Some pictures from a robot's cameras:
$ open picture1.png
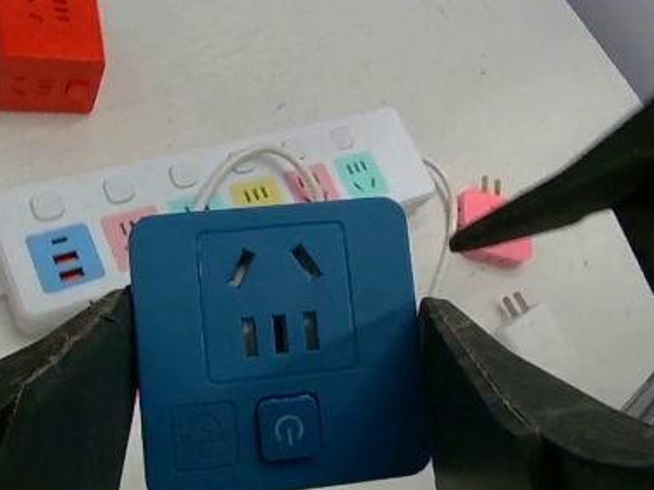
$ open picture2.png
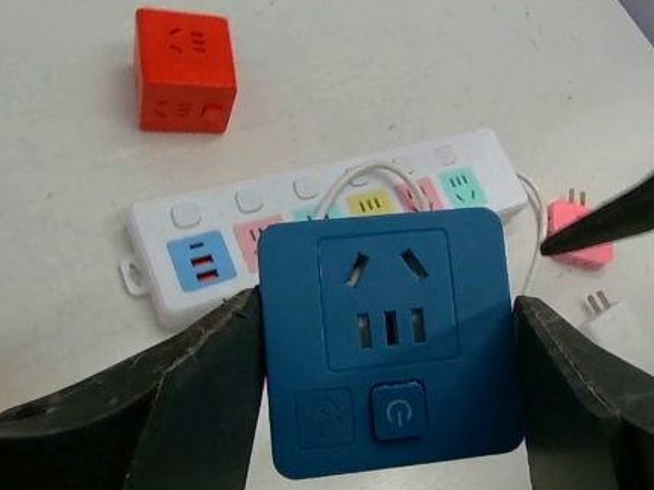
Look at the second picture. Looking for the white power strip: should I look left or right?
left
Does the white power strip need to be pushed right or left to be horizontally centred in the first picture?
right
